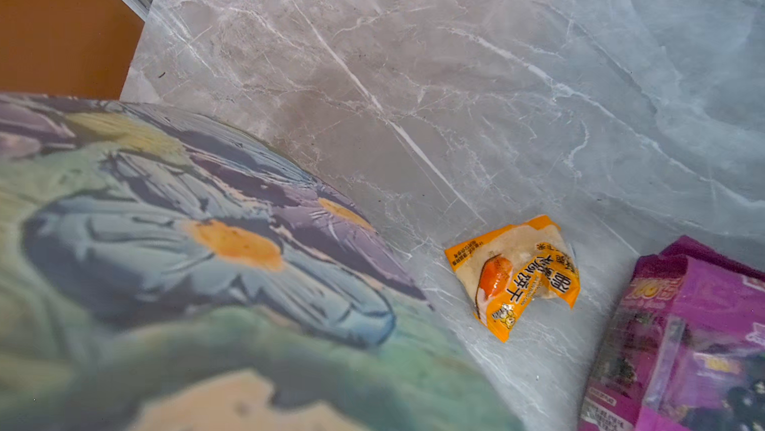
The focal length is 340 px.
Vertical TCP aim correction toward the magenta pouch (wrist cam): Down.
the small orange packet camera range: 25.0 centimetres.
the magenta pouch left/right of gripper: Right.
fingertip plane to the magenta pouch: 4.6 centimetres.
